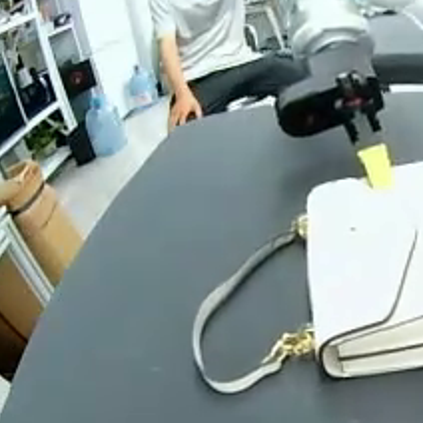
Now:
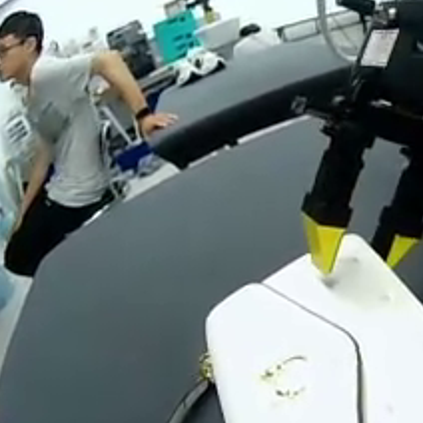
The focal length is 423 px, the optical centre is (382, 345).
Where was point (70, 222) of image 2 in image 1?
[207, 103]
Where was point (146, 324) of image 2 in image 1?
[259, 217]
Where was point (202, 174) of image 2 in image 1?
hidden
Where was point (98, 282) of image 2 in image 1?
[224, 166]
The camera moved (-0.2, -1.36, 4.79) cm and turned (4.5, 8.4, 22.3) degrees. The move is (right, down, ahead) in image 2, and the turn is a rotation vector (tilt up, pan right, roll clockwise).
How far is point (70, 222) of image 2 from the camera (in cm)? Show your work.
In image 1: (207, 103)
Lens distortion: too large to triangulate
Estimated depth ≈ 114.0 cm
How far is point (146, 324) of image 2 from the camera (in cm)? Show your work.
In image 1: (259, 217)
Lens distortion: too large to triangulate
Estimated depth ≈ 37.7 cm
